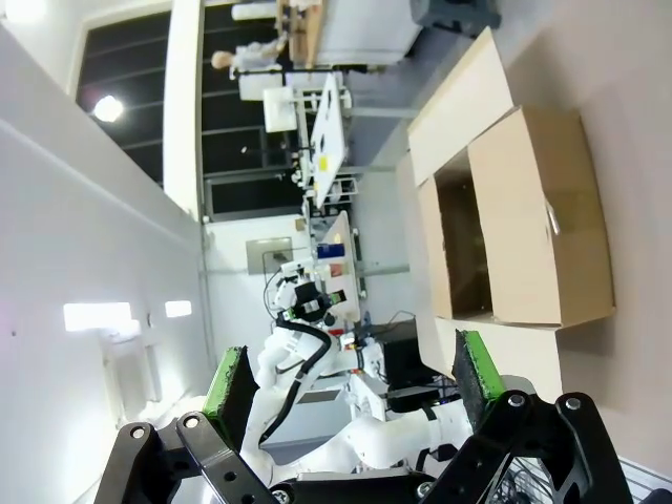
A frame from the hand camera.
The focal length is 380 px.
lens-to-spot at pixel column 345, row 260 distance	1.94m.
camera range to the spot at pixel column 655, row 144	0.28m.
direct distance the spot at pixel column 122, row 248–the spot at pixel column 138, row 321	0.60m.
